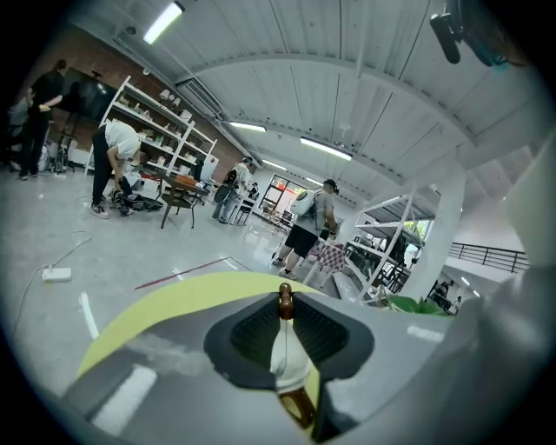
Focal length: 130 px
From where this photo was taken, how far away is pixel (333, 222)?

Somewhere near 1.69 m.

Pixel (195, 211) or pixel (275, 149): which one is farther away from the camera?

Pixel (275, 149) is further.

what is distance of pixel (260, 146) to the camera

4.32 m, roughly.

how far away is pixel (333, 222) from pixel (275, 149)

Roughly 3.51 m in a straight line.

